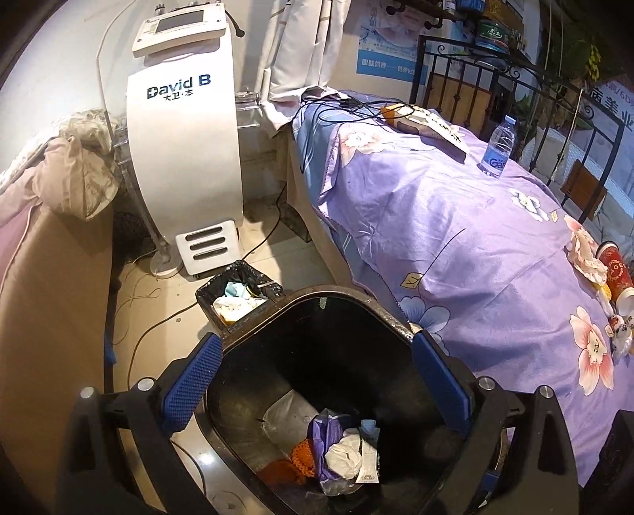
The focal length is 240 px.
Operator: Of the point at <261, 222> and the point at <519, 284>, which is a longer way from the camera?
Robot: the point at <261, 222>
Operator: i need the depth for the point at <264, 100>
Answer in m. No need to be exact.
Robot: approx. 0.76 meters
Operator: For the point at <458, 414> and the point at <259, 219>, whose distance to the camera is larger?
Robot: the point at <259, 219>
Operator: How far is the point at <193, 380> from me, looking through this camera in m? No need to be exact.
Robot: approx. 0.08 meters
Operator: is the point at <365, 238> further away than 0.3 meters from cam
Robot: yes
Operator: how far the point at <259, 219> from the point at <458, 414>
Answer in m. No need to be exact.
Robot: approx. 1.28 meters
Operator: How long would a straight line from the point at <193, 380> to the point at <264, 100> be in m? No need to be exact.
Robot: approx. 0.98 meters
